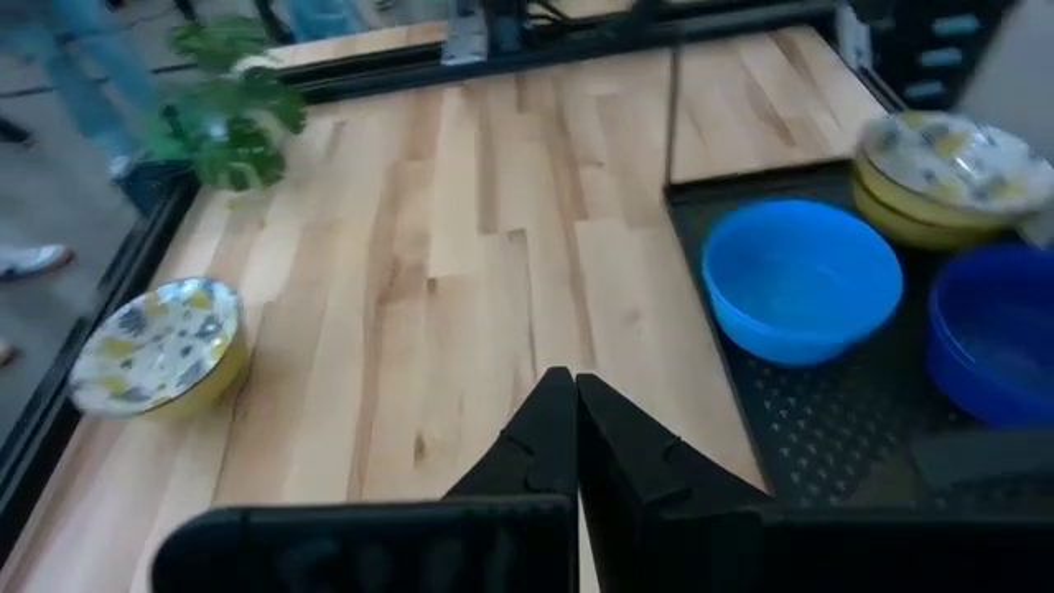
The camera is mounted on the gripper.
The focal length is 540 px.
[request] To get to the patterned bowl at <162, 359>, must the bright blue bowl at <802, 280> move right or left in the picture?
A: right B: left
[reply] B
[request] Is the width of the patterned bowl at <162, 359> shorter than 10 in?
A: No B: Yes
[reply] B
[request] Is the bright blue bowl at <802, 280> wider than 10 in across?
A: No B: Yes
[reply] A
